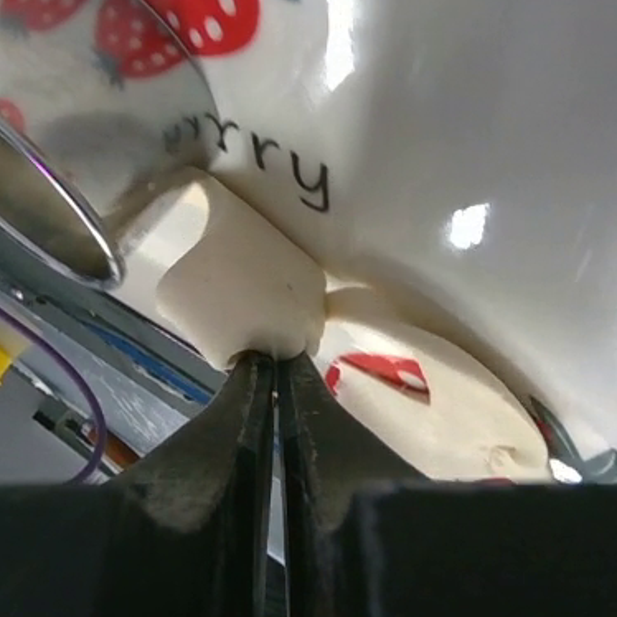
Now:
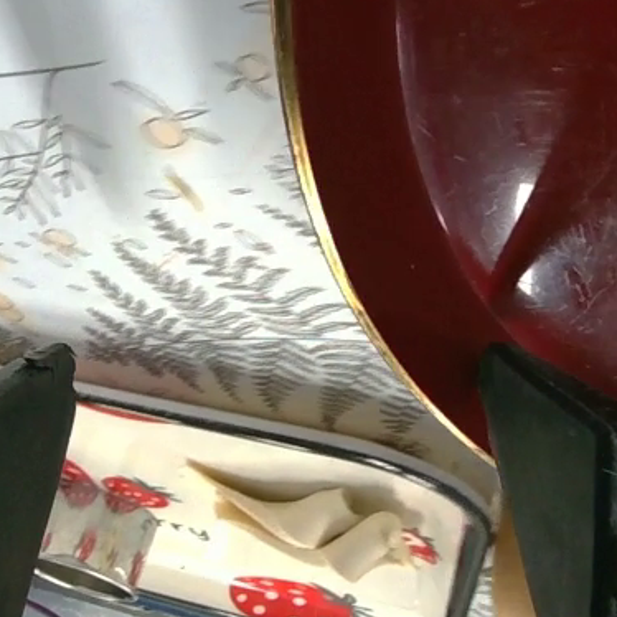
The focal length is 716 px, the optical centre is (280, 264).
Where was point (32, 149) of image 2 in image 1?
out of view
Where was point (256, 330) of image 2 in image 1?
out of view
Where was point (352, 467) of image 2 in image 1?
out of view
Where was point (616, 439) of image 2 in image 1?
on the gripper
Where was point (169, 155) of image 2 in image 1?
out of view
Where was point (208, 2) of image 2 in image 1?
out of view
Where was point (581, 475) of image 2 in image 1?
on the gripper
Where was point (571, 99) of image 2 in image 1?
out of view
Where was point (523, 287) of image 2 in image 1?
out of view
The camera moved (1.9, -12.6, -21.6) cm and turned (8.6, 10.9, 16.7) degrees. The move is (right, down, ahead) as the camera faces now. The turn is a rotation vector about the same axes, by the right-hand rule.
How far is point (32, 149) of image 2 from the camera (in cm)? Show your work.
Match in image 1: out of view, so can't triangulate
Estimated depth ≈ 15.7 cm
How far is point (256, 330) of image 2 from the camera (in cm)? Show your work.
Match in image 1: out of view, so can't triangulate
Estimated depth ≈ 19.2 cm
